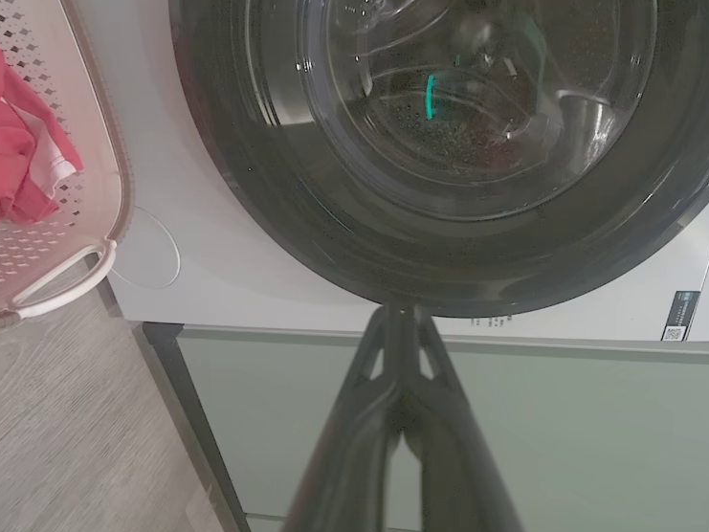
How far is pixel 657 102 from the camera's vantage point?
0.379 m

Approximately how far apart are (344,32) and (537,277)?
30.2 cm

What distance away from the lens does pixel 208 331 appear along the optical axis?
0.682 m

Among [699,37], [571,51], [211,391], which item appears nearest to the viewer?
[699,37]

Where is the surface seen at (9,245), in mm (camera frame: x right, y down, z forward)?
(-322, -19, 475)

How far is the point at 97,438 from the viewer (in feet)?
2.200

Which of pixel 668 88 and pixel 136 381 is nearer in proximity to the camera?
pixel 668 88

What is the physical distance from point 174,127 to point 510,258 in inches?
14.60

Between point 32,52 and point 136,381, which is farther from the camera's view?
point 136,381

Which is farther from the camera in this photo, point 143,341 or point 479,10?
point 143,341

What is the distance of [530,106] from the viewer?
0.437 meters

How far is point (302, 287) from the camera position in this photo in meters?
0.574

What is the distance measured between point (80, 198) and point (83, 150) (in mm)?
48

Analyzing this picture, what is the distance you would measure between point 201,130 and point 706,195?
0.462 metres

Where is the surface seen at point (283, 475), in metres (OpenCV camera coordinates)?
(-0.119, 0.355, 0.795)

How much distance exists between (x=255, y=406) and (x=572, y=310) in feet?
1.570

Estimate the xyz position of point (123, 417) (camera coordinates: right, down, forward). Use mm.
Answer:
(-340, 226, 724)

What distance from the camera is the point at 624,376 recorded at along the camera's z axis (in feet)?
1.770

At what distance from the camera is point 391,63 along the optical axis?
0.466 meters

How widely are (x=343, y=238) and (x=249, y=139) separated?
12.7 cm

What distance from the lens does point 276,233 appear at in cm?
49.1

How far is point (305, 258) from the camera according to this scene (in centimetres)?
49.8

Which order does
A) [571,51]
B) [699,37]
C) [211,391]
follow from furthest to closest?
[211,391], [571,51], [699,37]
